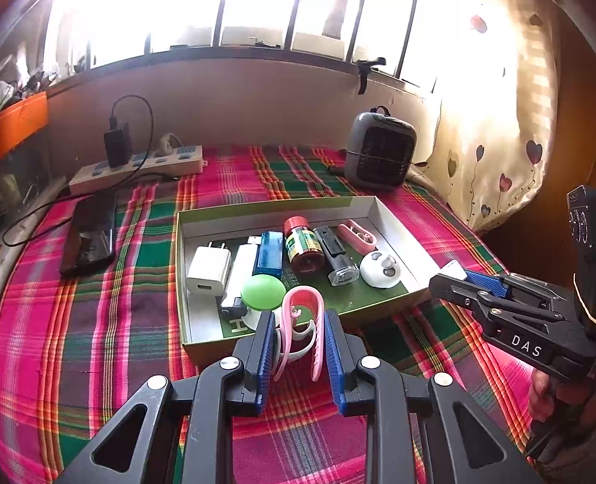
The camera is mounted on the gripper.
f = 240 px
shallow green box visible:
1
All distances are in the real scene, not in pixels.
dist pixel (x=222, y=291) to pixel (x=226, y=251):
0.037 metres
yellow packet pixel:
not visible
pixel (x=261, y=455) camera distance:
0.107 metres
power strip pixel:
(x=140, y=165)
